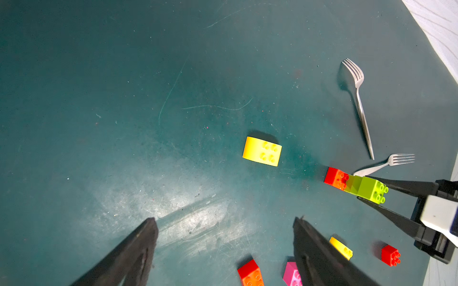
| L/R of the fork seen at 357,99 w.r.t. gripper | right |
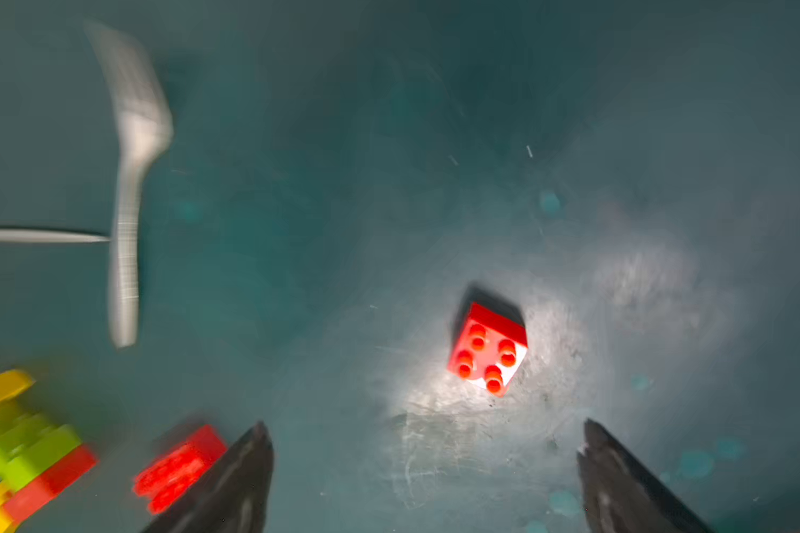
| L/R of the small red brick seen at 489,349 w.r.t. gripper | right |
